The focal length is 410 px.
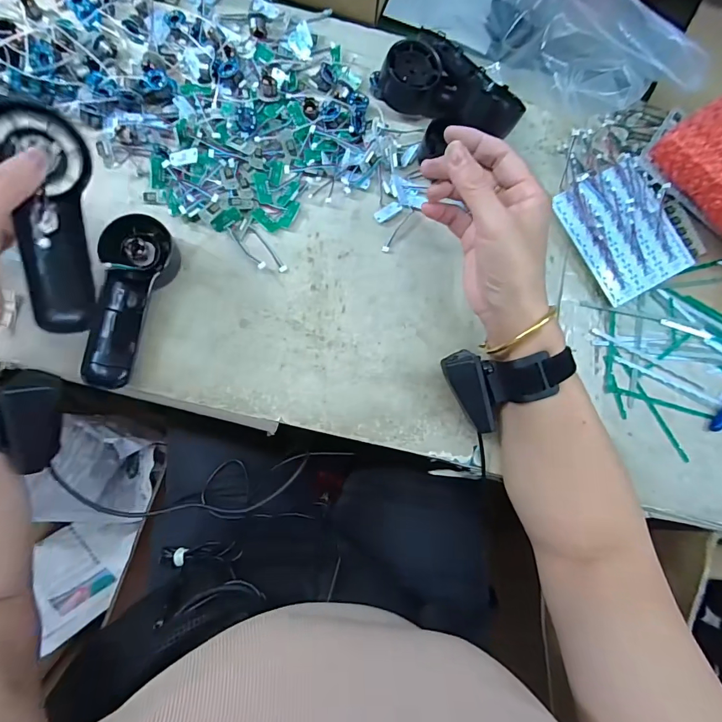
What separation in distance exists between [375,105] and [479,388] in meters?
0.313

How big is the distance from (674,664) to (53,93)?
0.689m

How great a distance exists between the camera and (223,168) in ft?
1.284

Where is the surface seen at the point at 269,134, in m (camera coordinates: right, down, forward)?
(-0.091, -0.225, 0.404)

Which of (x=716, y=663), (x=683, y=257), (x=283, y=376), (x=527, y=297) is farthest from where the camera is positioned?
(x=716, y=663)

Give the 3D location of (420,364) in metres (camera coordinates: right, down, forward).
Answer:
(0.057, 0.003, 0.387)

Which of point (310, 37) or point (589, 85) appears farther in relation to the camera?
point (310, 37)

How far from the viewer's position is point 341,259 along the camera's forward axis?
15.81 inches

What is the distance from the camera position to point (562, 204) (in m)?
0.417

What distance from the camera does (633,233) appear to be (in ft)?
1.358

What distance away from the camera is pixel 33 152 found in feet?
0.864

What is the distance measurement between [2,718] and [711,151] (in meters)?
0.672

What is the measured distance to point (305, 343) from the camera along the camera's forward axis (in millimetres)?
383

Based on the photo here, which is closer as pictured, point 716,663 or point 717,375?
point 717,375

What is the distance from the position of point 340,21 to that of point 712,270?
19.12 inches

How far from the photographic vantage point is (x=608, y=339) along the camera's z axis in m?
0.404

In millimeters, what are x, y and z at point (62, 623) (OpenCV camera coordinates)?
(-490, 431, 669)

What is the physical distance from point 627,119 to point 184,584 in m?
0.678

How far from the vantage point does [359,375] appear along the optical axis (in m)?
0.382

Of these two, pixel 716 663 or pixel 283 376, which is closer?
pixel 283 376

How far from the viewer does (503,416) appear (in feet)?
1.151

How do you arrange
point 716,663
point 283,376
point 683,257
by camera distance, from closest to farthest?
1. point 283,376
2. point 683,257
3. point 716,663

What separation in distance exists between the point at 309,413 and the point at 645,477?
320 millimetres
